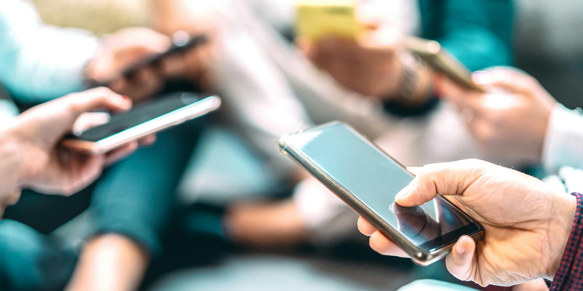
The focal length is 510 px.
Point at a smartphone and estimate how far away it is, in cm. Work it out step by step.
Pixel: (377, 189)
Endpoints: (290, 134), (453, 244)
Span in the image = √((453 − 290)² + (244 − 134)²) = 197 px
Real span ≈ 13.5 cm
Distance = focal length × real span ÷ span in the image = 510 × 13.5 ÷ 197 = 34.9 cm
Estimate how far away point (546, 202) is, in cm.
32.7
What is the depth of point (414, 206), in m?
0.34
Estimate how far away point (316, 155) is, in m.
0.36
